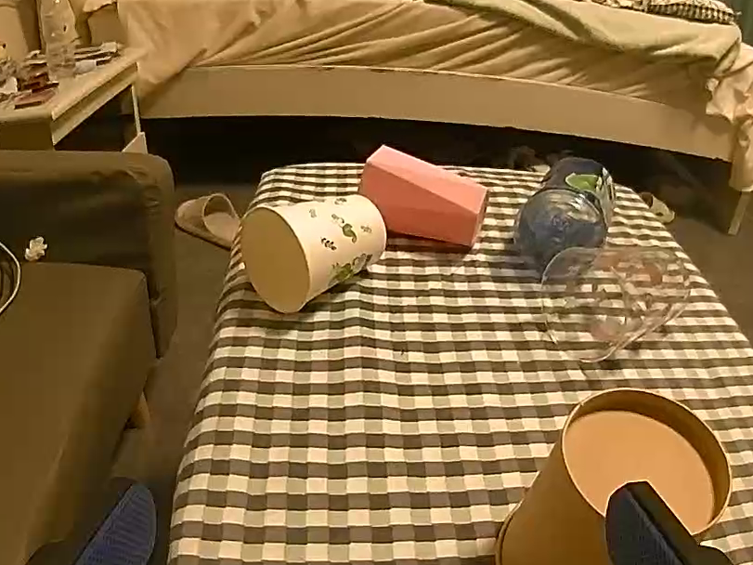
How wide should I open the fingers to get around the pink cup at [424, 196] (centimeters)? About 6.0cm across.
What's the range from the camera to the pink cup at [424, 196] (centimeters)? Around 42.5cm.
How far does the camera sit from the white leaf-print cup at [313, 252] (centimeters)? About 34.1cm.
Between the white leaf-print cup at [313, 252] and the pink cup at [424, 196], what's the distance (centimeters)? My estimate is 12.4cm.
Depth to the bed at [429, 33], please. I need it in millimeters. It's roughly 1281mm from the lens.
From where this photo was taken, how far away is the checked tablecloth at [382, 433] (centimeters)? Depth: 30.5cm.
